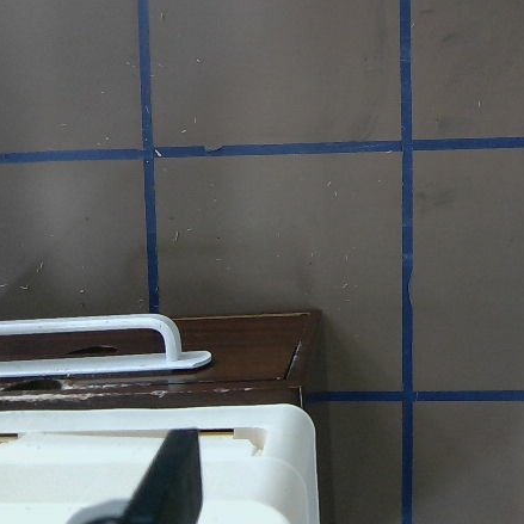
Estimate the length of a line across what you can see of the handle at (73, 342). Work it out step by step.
Actual span ≈ 3.9 cm
Endpoints: (72, 318), (75, 372)
Span in the image = √((75 − 72)² + (372 − 318)²) = 54 px
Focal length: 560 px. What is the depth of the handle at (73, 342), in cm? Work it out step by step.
Depth = focal length × actual span / span in the image = 560 × 3.9 / 54 = 40.4 cm
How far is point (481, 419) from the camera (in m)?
0.53
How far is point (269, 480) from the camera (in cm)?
24.7
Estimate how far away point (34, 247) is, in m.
0.54
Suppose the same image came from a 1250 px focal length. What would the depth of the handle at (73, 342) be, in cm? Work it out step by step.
Depth = focal length × actual span / span in the image = 1250 × 3.9 / 54 = 90.3 cm
